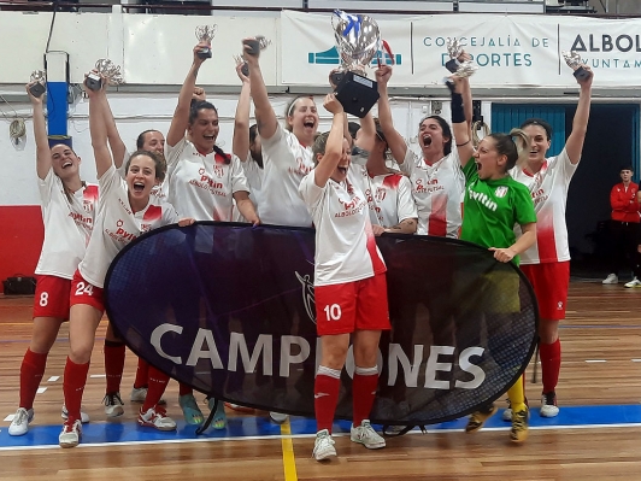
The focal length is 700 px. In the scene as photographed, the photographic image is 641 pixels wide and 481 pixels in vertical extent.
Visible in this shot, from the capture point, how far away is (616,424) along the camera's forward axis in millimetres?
4044

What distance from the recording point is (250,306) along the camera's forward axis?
13.1 feet

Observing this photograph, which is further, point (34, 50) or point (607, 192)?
point (607, 192)

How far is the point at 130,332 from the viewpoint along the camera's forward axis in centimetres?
398

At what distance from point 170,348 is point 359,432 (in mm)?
1169

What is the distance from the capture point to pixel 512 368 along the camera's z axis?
3.70 m

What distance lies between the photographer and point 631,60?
11.4 metres

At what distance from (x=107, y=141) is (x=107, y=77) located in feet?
1.31

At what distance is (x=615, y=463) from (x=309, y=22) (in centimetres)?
884

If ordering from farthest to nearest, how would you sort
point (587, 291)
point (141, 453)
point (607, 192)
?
1. point (607, 192)
2. point (587, 291)
3. point (141, 453)

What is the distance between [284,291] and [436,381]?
98cm

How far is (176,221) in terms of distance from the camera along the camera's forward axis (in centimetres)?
409

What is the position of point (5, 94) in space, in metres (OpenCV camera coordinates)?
(-4.82, -2.23, 10.75)

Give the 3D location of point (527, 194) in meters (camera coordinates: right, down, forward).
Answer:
(1.11, -0.25, 3.75)

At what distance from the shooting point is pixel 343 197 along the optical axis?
11.7 ft

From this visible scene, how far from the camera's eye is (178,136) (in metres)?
4.14

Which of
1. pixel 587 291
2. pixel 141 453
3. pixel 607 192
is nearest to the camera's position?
pixel 141 453

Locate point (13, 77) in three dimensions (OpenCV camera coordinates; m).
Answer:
(-4.70, -2.49, 10.76)

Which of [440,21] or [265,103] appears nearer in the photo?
[265,103]

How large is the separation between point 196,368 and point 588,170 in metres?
14.2

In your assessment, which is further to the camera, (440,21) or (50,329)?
(440,21)

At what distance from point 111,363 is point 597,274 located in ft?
35.2

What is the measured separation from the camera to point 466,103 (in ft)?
12.9
